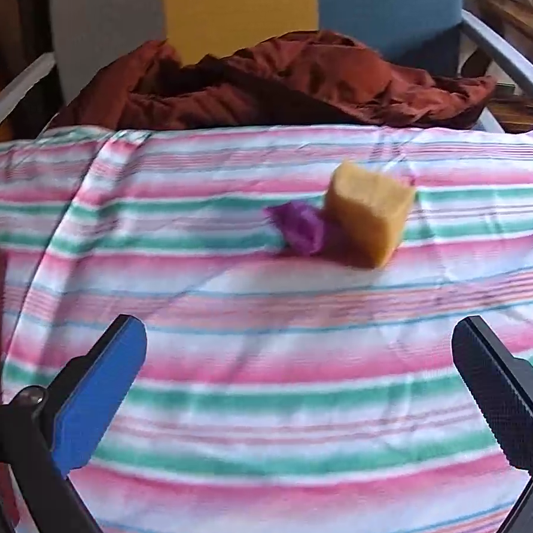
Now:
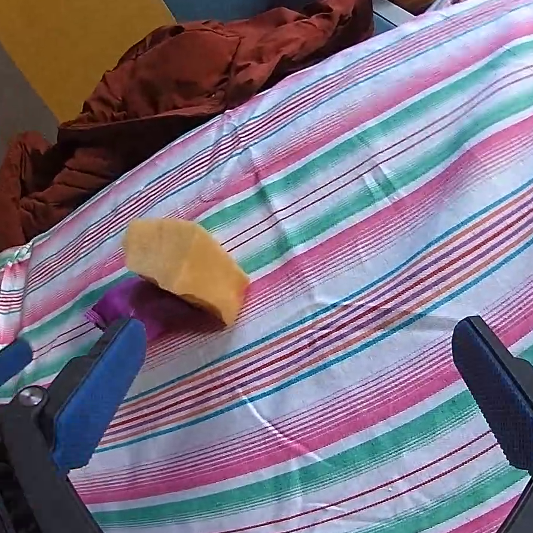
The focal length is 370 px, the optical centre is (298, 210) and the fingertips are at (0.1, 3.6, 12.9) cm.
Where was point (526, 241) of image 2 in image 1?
out of view
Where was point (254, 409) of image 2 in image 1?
[384, 331]
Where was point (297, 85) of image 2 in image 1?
[445, 137]
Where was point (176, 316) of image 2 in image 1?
[331, 247]
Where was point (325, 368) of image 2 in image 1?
[445, 317]
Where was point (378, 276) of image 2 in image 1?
[486, 275]
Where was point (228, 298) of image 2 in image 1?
[391, 249]
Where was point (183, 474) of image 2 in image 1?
[304, 368]
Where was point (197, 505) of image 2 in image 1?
[312, 398]
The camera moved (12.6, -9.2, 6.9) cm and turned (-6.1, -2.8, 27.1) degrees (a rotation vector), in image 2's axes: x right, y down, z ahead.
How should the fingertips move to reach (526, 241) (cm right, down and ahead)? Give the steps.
In image 1: out of view, so can't triangulate
Estimated depth: about 17.7 cm
Right of the camera: about 12.7 cm
Down from the camera: about 1.7 cm
Offset = (right, down, depth) - fingertips = (12.7, 1.7, 17.7) - (0.1, 3.6, 12.9) = (12.6, -1.9, 4.8) cm
Between the fingers? no
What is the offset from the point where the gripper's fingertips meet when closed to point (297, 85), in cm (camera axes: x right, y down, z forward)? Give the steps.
In image 1: (445, 137)
Lens distortion: too large to triangulate
Estimated depth: about 31.6 cm
Right of the camera: about -0.1 cm
Down from the camera: about -11.1 cm
Offset = (right, down, depth) - fingertips = (-0.1, -11.1, 31.6) - (0.1, 3.6, 12.9) = (-0.2, -14.7, 18.7) cm
Between the fingers? no
